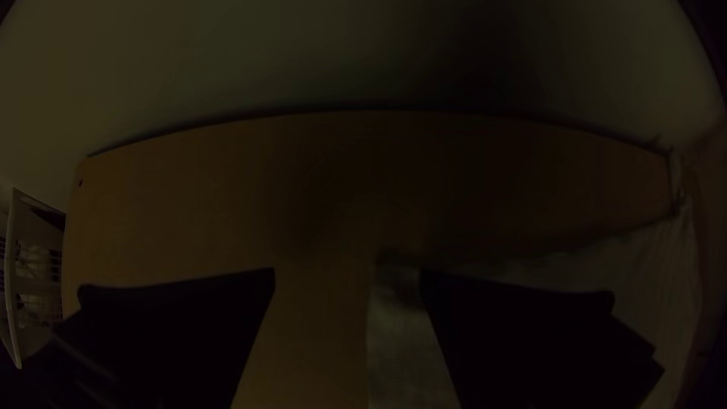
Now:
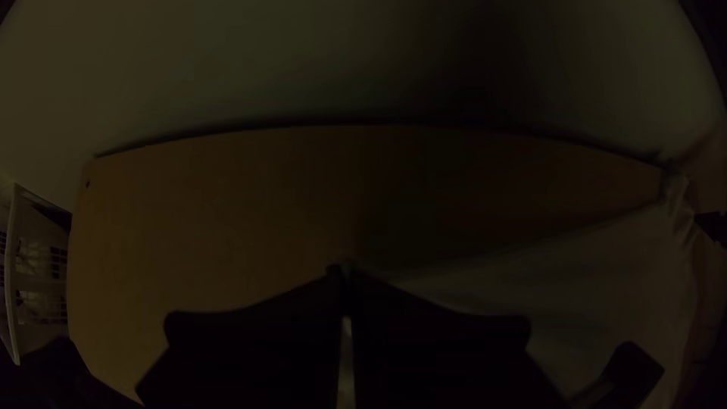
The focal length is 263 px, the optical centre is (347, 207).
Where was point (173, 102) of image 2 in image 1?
[158, 98]
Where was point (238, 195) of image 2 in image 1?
[220, 186]
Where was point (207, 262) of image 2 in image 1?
[190, 254]
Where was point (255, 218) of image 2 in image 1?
[236, 208]
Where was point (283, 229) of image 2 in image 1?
[263, 219]
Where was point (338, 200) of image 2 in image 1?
[318, 187]
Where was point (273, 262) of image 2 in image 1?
[253, 252]
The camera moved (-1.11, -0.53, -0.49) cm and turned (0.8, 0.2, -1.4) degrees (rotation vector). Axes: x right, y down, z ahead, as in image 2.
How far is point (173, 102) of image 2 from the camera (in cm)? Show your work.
Same point in image 1: (158, 98)
Lens distortion: too large to triangulate
Depth ≈ 14.7 cm
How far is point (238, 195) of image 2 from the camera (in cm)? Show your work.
Same point in image 1: (220, 186)
Lens distortion: too large to triangulate
Depth ≈ 15.5 cm
